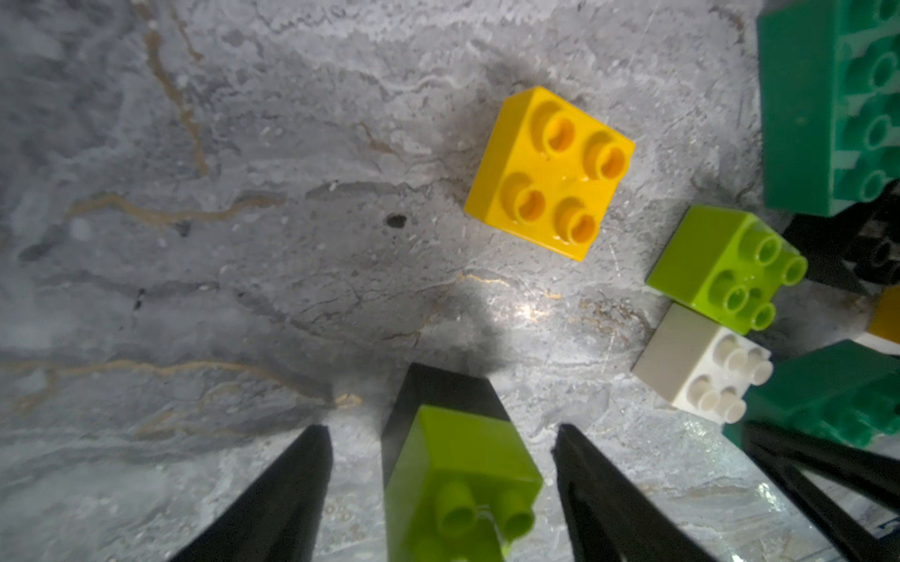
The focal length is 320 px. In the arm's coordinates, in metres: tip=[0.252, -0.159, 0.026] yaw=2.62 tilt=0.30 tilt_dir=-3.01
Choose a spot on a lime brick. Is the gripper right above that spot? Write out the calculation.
Lime brick: pixel (457, 476)
Going straight down, the gripper lands at: (431, 403)
Offset right in the picture: about -0.003 m
Offset up in the picture: about 0.018 m, ignoring height (the point only appears below the landing spot because of the viewpoint)
Picture right, in the arm's axes = (cos(yaw), sin(yaw)) = (cos(2.62), sin(2.62)) = (-0.867, 0.498)
Picture up, in the arm's axes = (-sin(yaw), cos(yaw)) = (-0.498, -0.867)
Move = offset right * picture right + offset up * picture up = -0.003 * (-0.867, 0.498) + 0.018 * (-0.498, -0.867) = (-0.006, -0.017) m
New position = tip + move = (0.252, -0.159) + (-0.006, -0.017) = (0.246, -0.176) m
Length of the move = sqrt((-0.006)^2 + (-0.017)^2) = 0.018 m
Lined up (within 0.02 m)? 0.018 < 0.02, so yes
